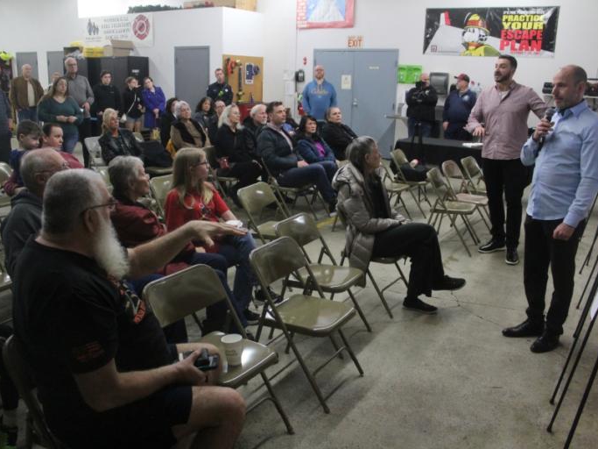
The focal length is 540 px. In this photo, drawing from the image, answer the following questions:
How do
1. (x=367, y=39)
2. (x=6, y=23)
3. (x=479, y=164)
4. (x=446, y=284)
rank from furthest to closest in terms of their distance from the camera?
(x=6, y=23)
(x=367, y=39)
(x=479, y=164)
(x=446, y=284)

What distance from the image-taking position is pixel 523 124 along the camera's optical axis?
472 centimetres

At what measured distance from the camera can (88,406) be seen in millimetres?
1691

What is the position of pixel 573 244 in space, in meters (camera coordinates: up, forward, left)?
(-0.11, 3.03, -1.55)

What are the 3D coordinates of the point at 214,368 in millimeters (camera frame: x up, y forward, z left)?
(-537, 2020, 317)

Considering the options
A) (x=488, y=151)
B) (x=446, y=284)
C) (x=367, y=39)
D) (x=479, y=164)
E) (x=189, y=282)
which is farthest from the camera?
(x=367, y=39)

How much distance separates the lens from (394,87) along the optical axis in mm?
10729

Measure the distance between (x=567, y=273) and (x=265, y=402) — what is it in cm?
185

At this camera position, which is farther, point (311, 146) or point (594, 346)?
point (311, 146)

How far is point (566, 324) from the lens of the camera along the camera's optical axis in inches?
145

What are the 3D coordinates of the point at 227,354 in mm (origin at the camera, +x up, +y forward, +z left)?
(-539, 2242, 298)

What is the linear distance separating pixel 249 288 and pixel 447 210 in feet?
8.11

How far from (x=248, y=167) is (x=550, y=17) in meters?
6.15

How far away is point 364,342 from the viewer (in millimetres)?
3409

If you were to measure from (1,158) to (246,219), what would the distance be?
10.1 feet

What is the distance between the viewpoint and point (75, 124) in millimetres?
7315

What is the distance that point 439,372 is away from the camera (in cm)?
308

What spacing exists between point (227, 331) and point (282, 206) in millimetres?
3297

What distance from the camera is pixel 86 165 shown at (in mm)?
8219

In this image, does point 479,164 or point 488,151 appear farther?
point 479,164

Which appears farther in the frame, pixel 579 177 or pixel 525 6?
pixel 525 6

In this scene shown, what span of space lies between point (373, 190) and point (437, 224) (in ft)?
8.61

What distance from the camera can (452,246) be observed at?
5.41 m
